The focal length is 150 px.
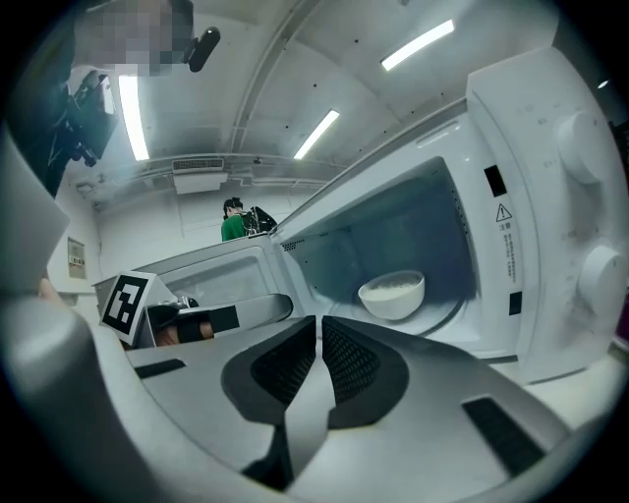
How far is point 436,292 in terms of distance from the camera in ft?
0.660

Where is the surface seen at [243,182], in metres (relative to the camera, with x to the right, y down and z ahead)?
(-1.590, -1.368, 2.833)

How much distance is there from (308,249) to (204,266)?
0.213m

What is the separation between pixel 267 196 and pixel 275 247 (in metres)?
3.519

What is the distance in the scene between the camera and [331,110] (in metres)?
1.859

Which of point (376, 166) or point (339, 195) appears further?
point (339, 195)

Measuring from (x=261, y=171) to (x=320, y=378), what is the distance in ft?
12.022

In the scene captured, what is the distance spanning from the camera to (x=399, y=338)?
0.063 meters

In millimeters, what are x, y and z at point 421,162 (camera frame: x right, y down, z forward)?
(87, -70, 100)

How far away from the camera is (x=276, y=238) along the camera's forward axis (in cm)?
28.9

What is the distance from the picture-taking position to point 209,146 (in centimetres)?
207.1

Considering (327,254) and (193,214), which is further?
(193,214)

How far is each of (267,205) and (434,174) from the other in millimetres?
3583

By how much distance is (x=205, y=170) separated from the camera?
2.069m

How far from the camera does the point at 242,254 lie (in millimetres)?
248

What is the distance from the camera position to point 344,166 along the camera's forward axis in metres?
4.766

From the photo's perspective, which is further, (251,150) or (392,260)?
(251,150)
